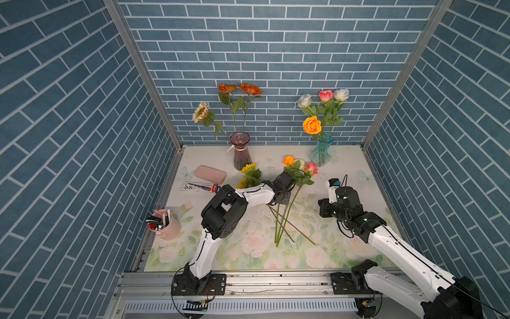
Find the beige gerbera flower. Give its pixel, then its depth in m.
(202, 114), 0.766 m
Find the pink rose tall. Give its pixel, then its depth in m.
(326, 95), 0.952 m
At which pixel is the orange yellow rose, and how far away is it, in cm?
(311, 125), 82.7 cm
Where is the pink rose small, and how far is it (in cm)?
(311, 169), 106.7 cm
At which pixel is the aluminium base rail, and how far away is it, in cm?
(255, 295), 73.4 cm
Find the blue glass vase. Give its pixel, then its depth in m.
(320, 155), 1.083 m
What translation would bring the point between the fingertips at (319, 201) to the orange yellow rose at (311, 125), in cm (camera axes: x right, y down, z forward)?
-3.5, -32.4, -1.2
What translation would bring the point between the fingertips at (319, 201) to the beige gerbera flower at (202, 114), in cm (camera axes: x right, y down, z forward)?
-47.9, -35.5, -7.3
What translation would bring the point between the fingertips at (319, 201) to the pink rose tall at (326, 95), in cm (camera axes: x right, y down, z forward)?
6.7, -49.1, 11.3
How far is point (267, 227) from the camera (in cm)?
90.1
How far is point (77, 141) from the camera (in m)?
0.587
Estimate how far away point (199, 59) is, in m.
0.872
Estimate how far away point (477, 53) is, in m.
0.609
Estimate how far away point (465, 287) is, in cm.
40.5
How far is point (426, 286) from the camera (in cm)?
43.1
